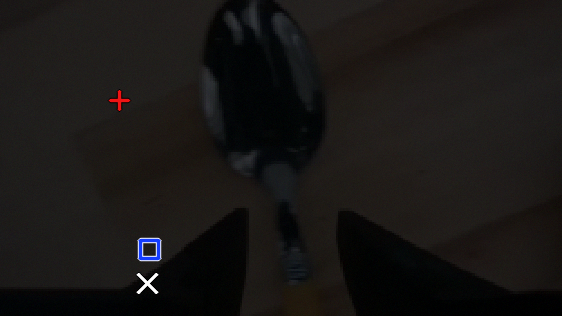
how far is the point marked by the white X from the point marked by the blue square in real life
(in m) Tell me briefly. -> It's about 0.070 metres.
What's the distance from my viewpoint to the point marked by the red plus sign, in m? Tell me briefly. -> The point marked by the red plus sign sits about 0.115 metres away.
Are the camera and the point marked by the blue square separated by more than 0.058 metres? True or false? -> true
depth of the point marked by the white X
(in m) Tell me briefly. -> Estimated at 0.058 metres.
